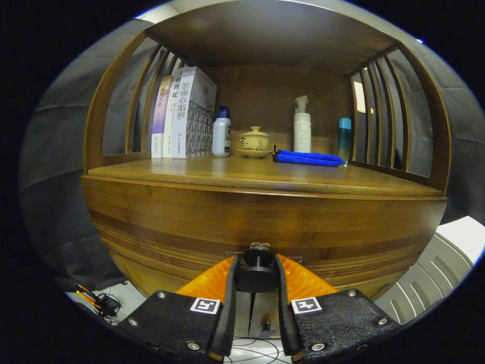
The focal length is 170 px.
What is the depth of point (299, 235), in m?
0.141
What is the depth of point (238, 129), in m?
0.457
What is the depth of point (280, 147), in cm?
46.6
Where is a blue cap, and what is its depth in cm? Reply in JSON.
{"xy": [223, 112], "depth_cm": 33.7}
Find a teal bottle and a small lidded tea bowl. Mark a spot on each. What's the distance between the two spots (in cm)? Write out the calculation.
Teal bottle: at (344, 139), depth: about 35.8 cm
Small lidded tea bowl: at (253, 141), depth: about 34.8 cm
Gap in the image plane: about 23.0 cm
Depth gap = 35.8 - 34.8 = 1.0 cm
Total distance = sqrt(gap in the image plane^2 + depth gap^2) = sqrt(23.0^2 + 1.0^2) = 23.0 cm
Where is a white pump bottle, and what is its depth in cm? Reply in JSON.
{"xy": [301, 127], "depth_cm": 36.7}
